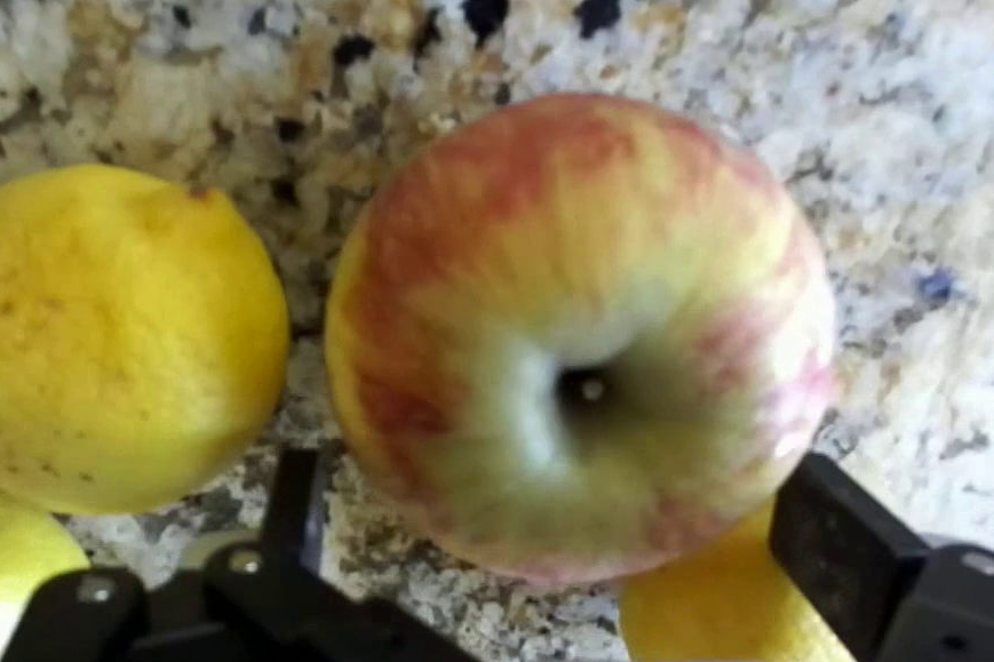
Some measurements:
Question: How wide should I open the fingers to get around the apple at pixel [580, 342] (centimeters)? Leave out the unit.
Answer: 7.8

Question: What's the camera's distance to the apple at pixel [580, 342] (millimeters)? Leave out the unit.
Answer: 122

